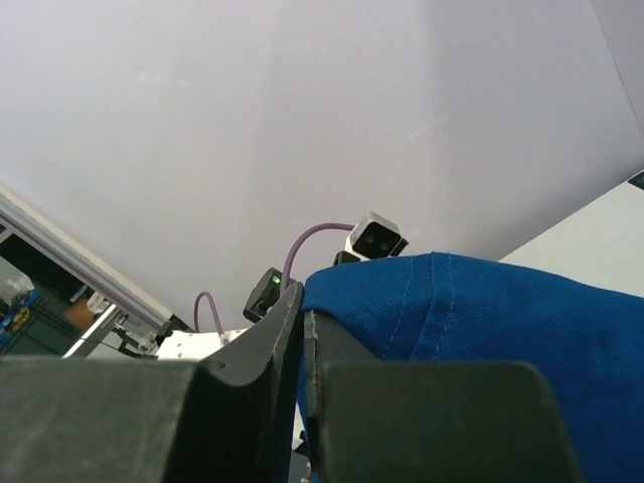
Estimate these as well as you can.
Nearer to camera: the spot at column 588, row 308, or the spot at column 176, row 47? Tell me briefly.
The spot at column 588, row 308.

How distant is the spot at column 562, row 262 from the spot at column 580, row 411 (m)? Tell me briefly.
Roughly 0.713 metres in a straight line.

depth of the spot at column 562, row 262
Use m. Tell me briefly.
About 0.737 metres from the camera.

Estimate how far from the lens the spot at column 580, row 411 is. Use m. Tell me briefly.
0.128 metres, roughly.

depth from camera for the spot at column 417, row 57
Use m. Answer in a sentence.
I'd say 0.686 metres.

